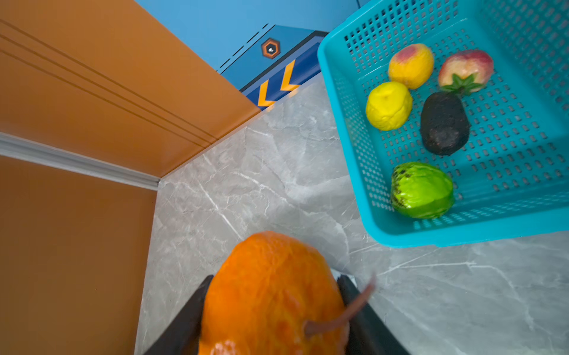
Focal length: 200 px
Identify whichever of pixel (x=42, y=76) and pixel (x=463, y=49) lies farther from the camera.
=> Pixel (x=42, y=76)
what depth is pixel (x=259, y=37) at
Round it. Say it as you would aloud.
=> Seventeen inches
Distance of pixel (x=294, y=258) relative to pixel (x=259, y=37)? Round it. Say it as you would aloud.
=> Nineteen inches
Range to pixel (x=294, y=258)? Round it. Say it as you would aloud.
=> Three inches
